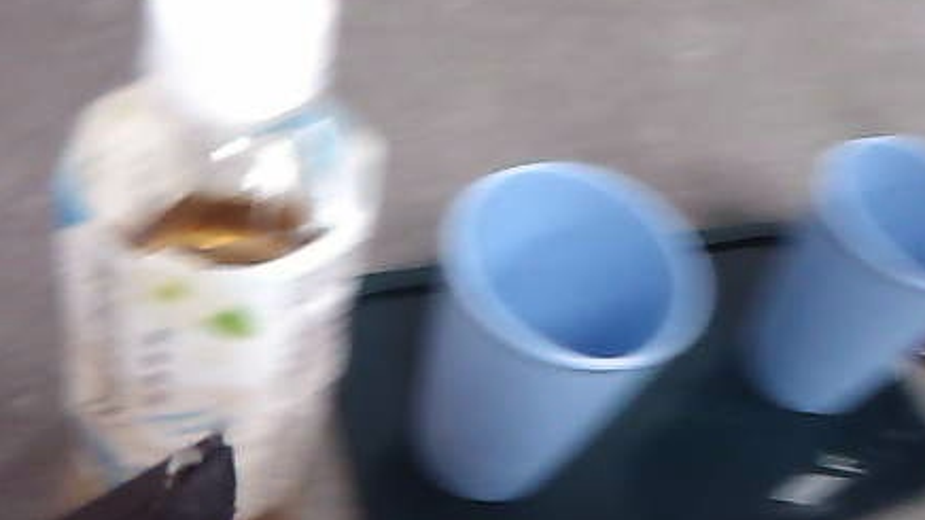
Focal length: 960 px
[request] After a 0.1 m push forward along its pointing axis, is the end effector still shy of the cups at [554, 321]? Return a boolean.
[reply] true
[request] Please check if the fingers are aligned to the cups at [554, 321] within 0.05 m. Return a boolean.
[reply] false
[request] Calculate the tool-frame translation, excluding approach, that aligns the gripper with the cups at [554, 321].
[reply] left 0.014 m, down 0.091 m
